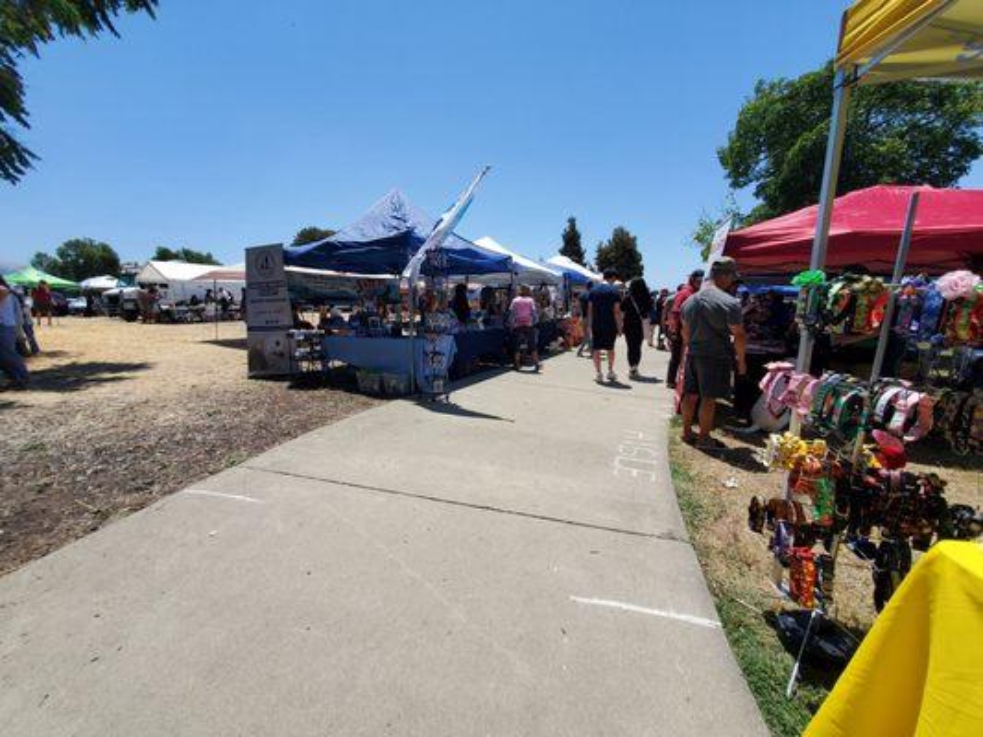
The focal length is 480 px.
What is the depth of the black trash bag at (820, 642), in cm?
222.3
